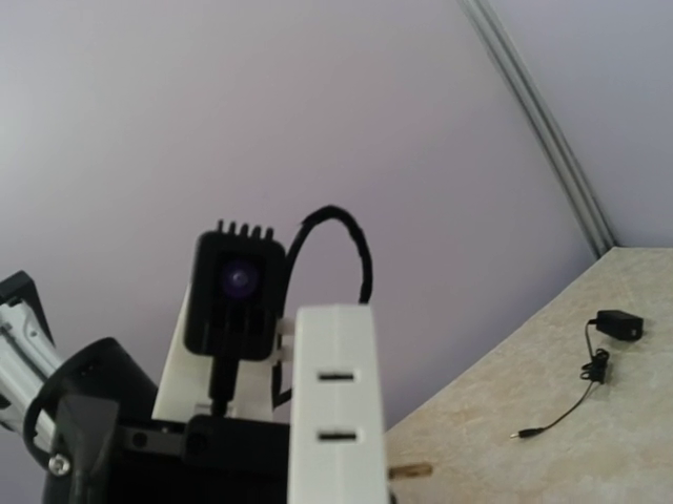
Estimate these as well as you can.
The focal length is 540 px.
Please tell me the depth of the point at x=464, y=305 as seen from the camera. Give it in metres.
0.813 metres

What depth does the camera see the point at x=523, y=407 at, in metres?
0.601 metres

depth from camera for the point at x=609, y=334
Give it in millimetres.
598 millimetres

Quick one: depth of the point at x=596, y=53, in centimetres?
66.0 centimetres

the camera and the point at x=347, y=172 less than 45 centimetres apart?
no

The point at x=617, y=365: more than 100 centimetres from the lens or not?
no

